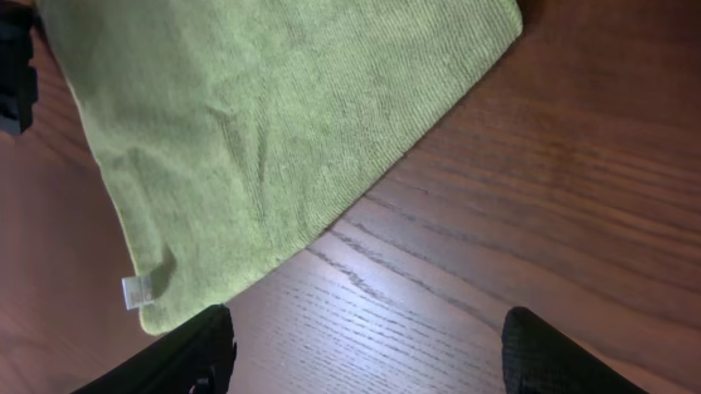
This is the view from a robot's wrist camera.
Please identify which of the point at (35, 292) and the point at (14, 29) is nearest the camera.
The point at (14, 29)
How far off is the point at (380, 363) from whoever took this picture? Give it in cm.
24.3 cm
Estimate the camera's range to the point at (608, 379). Give it in cm.
6.2 cm
